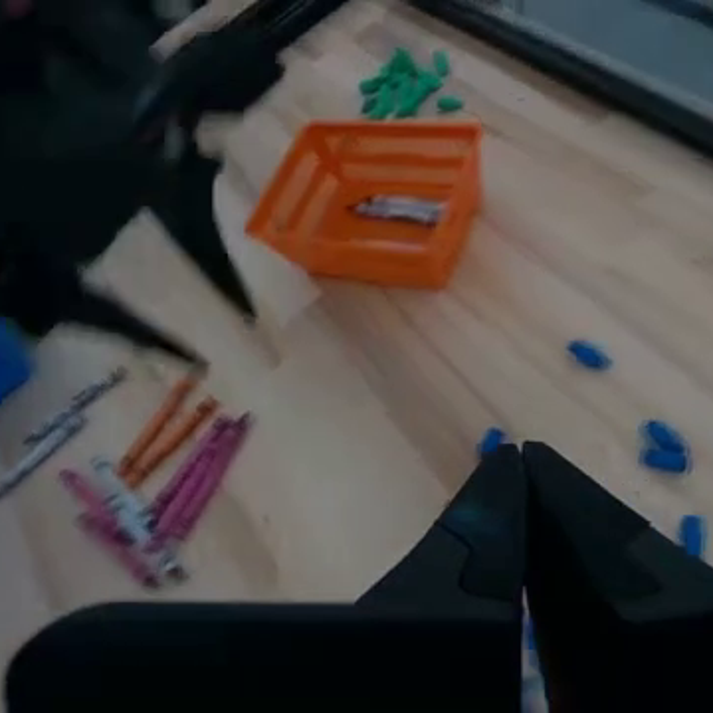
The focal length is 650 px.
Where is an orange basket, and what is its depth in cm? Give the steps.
Location: (355, 159)
Edges: (360, 281), (366, 122)
Apparent size = √((366 - 360)² + (281 - 122)²) = 159 px
Physical size ≈ 11.9 cm
Distance = focal length × physical size / apparent size = 650 × 11.9 / 159 = 48.6 cm
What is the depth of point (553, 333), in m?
0.41
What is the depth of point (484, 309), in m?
0.43
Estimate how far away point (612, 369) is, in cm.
38.3
